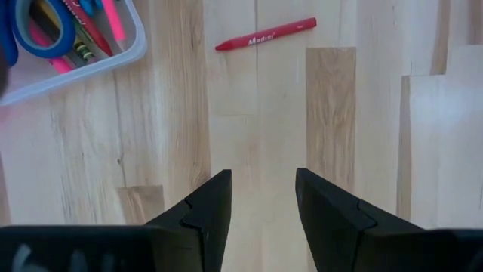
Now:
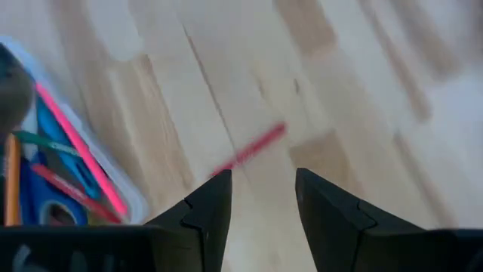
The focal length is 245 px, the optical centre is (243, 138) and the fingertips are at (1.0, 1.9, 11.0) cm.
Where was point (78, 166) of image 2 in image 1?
out of view
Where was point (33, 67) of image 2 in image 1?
out of view
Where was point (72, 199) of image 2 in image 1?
[61, 2]
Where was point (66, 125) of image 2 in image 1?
out of view
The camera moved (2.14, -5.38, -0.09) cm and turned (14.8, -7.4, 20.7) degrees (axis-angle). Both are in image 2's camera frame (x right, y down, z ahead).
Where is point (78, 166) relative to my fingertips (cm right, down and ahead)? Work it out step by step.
In image 1: out of view, so can't triangulate
Depth ≈ 21.9 cm
Right of the camera ≈ -14.9 cm
Down from the camera ≈ 2.5 cm
From the fingertips = (right, down, depth) − fingertips = (-14.9, 2.5, 21.9) − (1.0, 1.9, 11.0) = (-15.9, 0.6, 10.9) cm
Between the fingers? no
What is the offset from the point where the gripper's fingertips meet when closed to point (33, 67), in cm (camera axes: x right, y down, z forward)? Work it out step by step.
In image 1: out of view, so can't triangulate
Depth ≈ 22.9 cm
Right of the camera ≈ -19.9 cm
Down from the camera ≈ -6.7 cm
From the fingertips = (right, down, depth) − fingertips = (-19.9, -6.7, 22.9) − (1.0, 1.9, 11.0) = (-20.9, -8.6, 11.9) cm
Between the fingers? no
